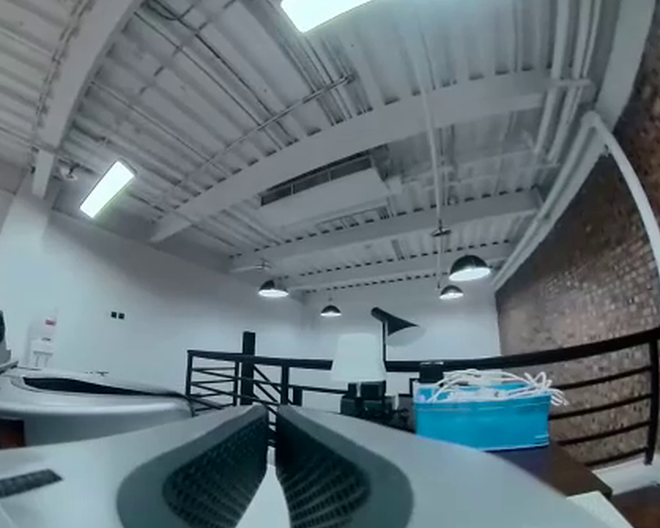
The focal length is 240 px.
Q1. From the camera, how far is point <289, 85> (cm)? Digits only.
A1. 158.9

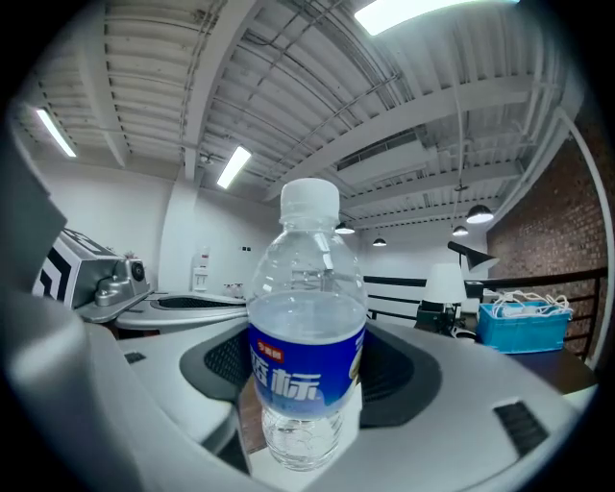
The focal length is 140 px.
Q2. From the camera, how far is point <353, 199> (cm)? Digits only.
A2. 356.3

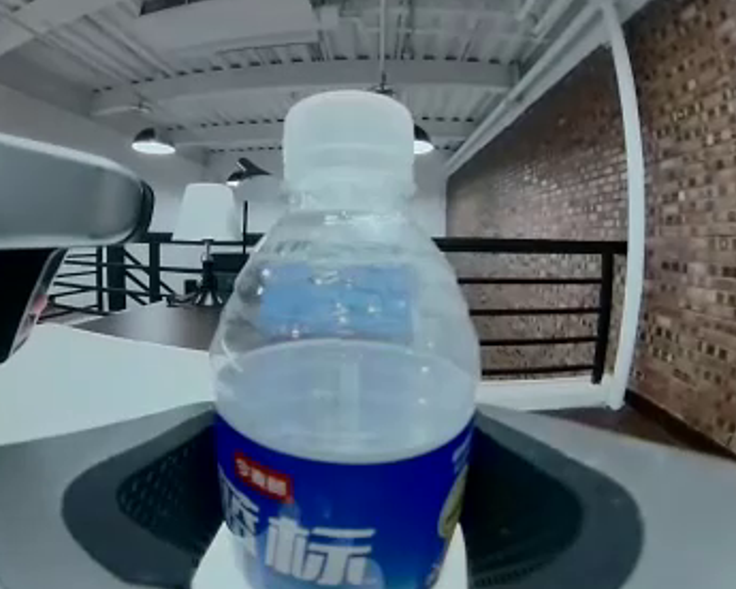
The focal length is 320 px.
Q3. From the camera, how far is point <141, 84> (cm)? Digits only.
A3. 281.6

